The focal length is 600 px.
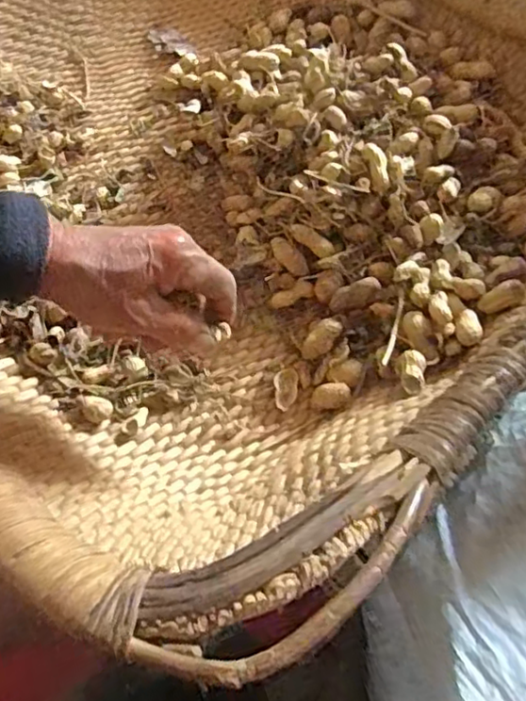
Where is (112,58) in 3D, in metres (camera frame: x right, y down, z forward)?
(-0.158, -0.306, 0.565)

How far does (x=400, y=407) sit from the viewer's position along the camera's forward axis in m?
0.413

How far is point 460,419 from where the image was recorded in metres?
0.358

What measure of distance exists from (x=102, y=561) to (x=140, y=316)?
0.126 meters

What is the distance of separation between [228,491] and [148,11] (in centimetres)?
49.0

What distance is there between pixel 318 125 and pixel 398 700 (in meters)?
0.520

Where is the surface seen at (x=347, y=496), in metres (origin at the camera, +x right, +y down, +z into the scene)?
(0.037, 0.066, 0.334)

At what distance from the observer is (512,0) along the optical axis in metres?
0.508

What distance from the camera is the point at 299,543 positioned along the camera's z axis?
315 millimetres

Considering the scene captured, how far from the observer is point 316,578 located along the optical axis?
308 millimetres

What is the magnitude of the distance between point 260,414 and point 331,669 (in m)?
0.371

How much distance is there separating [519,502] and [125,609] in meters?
0.263

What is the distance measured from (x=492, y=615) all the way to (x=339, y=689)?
15.09 inches

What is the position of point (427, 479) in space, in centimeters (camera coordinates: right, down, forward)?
(7.8, 5.8, 34.3)

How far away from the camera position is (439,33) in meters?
0.555

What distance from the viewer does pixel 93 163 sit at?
530mm

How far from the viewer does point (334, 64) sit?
0.505 meters

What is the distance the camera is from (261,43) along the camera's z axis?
1.859ft
